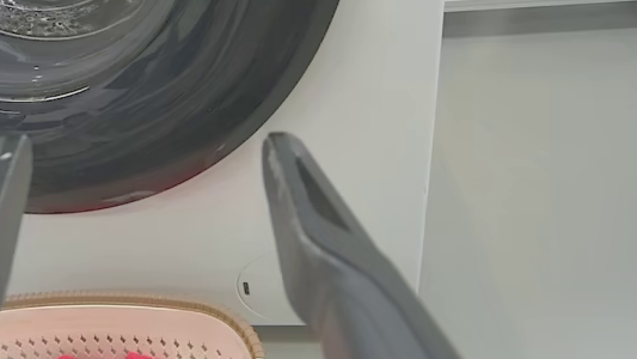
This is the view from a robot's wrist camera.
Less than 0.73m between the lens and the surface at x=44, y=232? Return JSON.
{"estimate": true}
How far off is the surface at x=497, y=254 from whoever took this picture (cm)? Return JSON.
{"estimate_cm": 69.9}
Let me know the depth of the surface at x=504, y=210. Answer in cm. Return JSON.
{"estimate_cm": 75.2}
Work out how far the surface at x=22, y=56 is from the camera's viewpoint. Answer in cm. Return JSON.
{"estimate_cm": 41.1}
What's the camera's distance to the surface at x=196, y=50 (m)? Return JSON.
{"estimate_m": 0.397}
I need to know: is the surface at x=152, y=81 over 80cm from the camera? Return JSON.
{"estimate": false}
